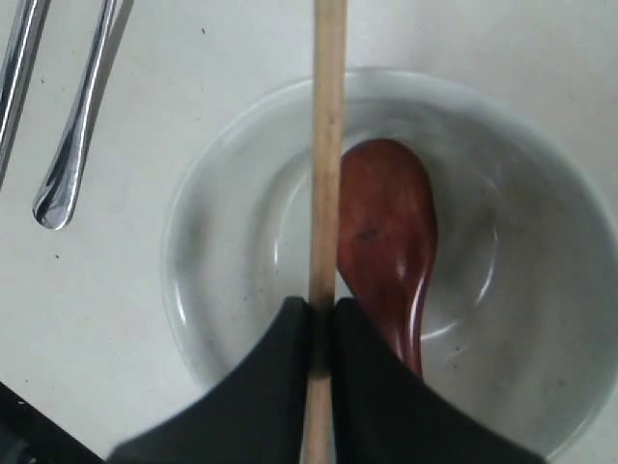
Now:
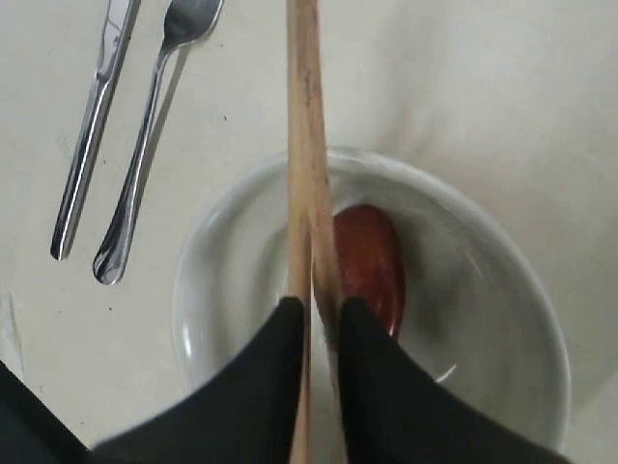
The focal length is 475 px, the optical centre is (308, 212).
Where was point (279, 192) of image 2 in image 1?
[293, 122]
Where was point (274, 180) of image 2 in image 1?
[293, 106]
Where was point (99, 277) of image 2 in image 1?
[40, 219]
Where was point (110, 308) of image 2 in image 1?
[57, 256]
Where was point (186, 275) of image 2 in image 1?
[179, 220]
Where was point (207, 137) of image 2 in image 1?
[180, 54]
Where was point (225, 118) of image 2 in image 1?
[203, 31]
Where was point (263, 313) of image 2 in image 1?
[257, 260]
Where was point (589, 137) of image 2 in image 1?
out of view
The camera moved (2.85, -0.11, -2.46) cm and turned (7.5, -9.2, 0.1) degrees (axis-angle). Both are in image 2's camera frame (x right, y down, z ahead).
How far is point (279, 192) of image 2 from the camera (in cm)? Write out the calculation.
In image 1: (293, 122)
Lens distortion: small
Corrected for the turn = (293, 122) rotated by (-7.5, 9.2, -0.1) degrees = (369, 185)
Disparity in x = 369 - 279 = 90 px
Pixels from centre = 369 - 308 = 61 px
Depth = (focal length * move right - pixels from centre * move ahead) / disparity = (475 * 2.85 - 61 * (-2.46)) / 90 = (1353.75 - (-150.06)) / 90 = 1503.81 / 90 = 16.7 cm
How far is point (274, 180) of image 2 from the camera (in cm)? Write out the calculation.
In image 1: (293, 106)
Lens distortion: small
Corrected for the turn = (293, 106) rotated by (-7.5, 9.2, -0.1) degrees = (369, 169)
Disparity in x = 369 - 274 = 95 px
Pixels from centre = 369 - 308 = 61 px
Depth = (focal length * move right - pixels from centre * move ahead) / disparity = (475 * 2.85 - 61 * (-2.46)) / 95 = (1353.75 - (-150.06)) / 95 = 1503.81 / 95 = 15.8 cm
